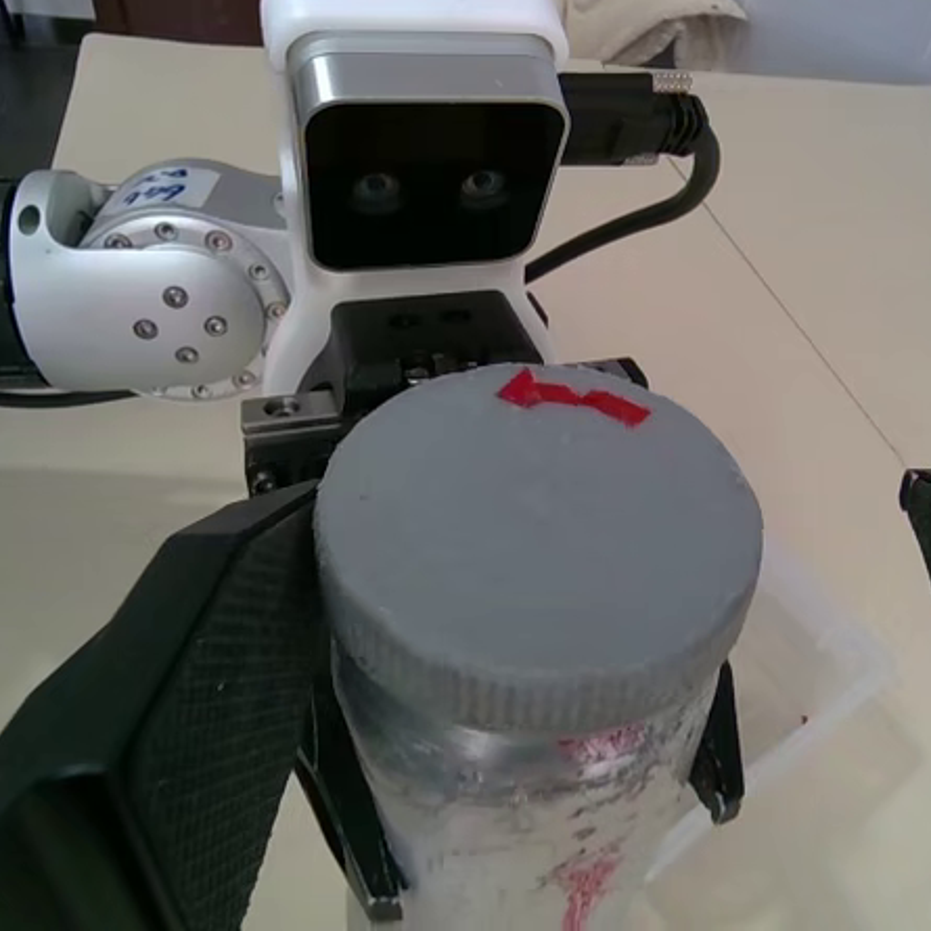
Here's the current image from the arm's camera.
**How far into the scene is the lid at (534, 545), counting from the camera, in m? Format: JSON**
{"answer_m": 0.082}

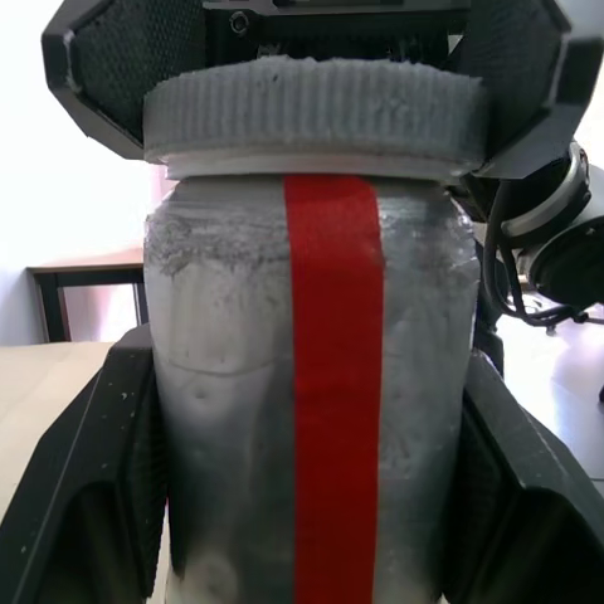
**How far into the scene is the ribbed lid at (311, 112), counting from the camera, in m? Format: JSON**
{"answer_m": 0.056}

